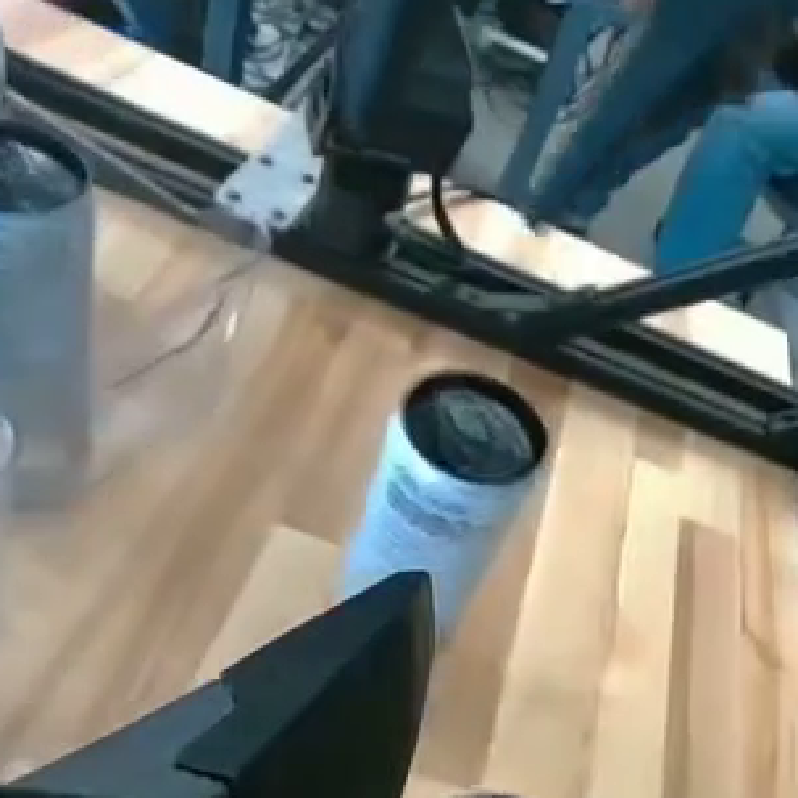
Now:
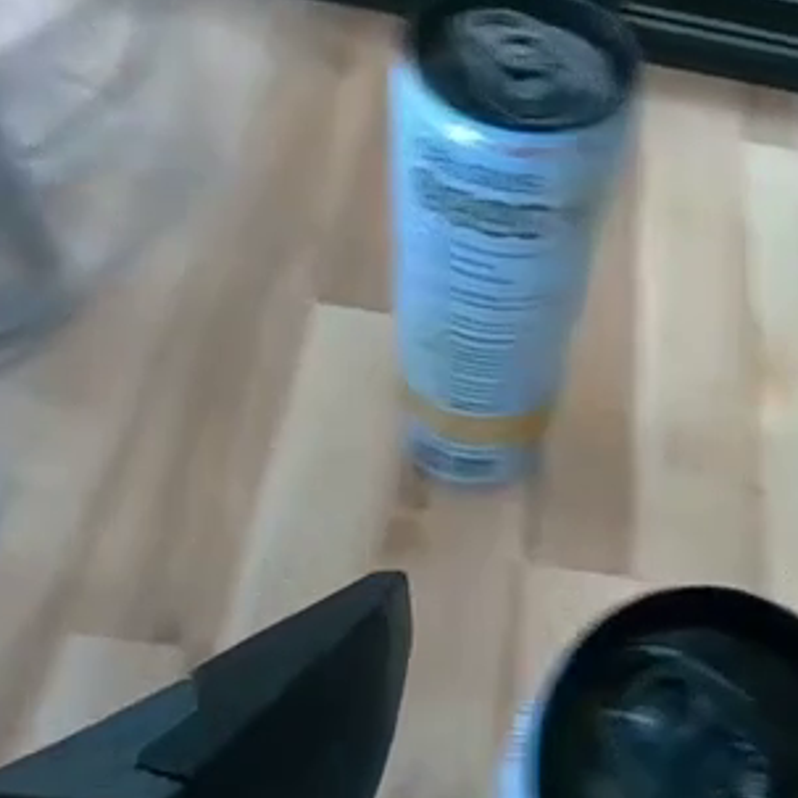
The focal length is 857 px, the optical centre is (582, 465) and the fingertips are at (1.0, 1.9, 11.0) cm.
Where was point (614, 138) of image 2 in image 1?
[526, 482]
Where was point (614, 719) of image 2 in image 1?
out of view
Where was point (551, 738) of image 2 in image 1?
out of view
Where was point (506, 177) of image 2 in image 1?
[447, 503]
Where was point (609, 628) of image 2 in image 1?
out of view
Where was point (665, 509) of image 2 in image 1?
[513, 744]
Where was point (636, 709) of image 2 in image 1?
out of view
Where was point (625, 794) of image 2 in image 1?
out of view
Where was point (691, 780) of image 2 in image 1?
out of view
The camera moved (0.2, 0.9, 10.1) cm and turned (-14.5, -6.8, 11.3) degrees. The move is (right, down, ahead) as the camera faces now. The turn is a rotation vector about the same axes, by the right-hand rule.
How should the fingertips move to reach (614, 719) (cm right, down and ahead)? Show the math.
In image 1: out of view, so can't triangulate
Depth by eye: about 12.0 cm
Right of the camera = (x - centre x) * depth / focal length = (614 - 582) * 12.0 / 857 = 0.4 cm
Down from the camera = (y - centre y) * depth / focal length = (719 - 465) * 12.0 / 857 = 3.6 cm
From the fingertips = (right, down, depth) - fingertips = (0.4, 3.6, 12.0) - (1.0, 1.9, 11.0) = (-0.6, 1.7, 1.0) cm
Between the fingers? no
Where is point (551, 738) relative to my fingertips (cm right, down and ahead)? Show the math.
In image 1: out of view, so can't triangulate
Depth by eye: about 11.7 cm
Right of the camera = (x - centre x) * depth / focal length = (551 - 582) * 11.7 / 857 = -0.4 cm
Down from the camera = (y - centre y) * depth / focal length = (738 - 465) * 11.7 / 857 = 3.7 cm
From the fingertips = (right, down, depth) - fingertips = (-0.4, 3.7, 11.7) - (1.0, 1.9, 11.0) = (-1.4, 1.8, 0.7) cm
Between the fingers? no
